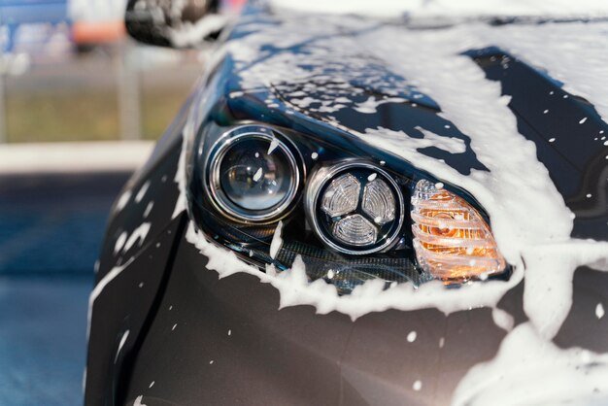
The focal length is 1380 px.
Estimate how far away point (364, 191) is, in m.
1.771
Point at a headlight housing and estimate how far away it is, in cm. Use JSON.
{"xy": [333, 210], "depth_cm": 177.4}
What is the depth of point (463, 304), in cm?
165.5
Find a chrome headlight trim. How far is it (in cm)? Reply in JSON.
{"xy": [216, 175], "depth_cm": 181.8}
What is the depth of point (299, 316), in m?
1.692
